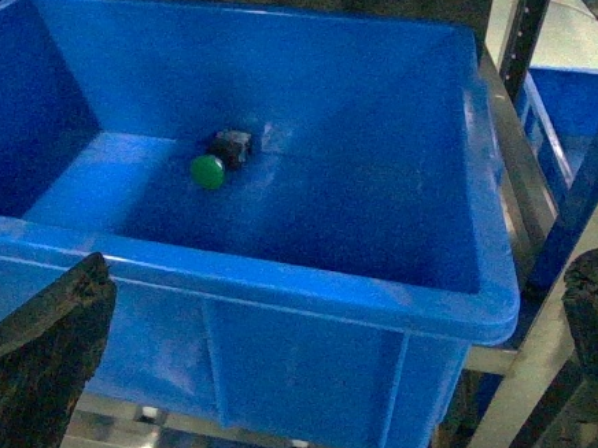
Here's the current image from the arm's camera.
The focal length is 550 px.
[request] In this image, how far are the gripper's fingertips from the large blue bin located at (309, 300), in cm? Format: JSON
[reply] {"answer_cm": 14.7}
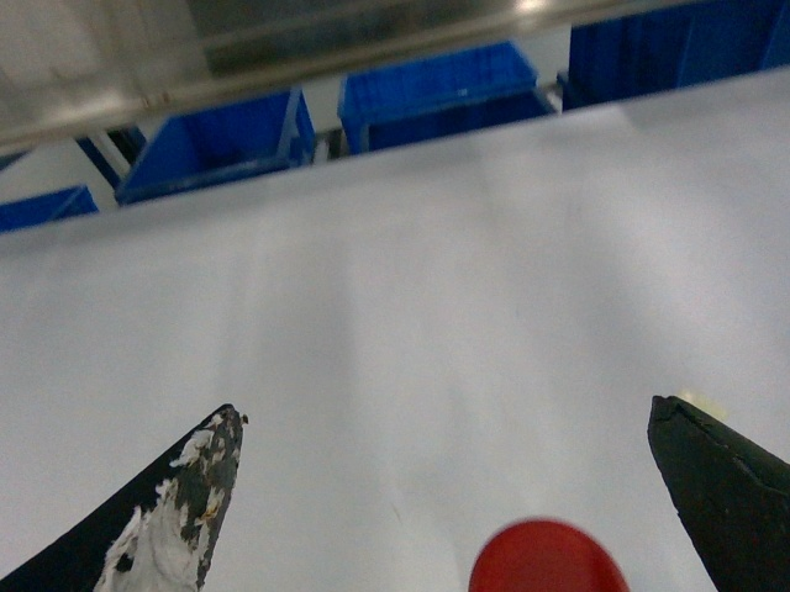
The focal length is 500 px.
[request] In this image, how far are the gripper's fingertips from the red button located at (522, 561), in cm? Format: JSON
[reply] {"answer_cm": 4.5}
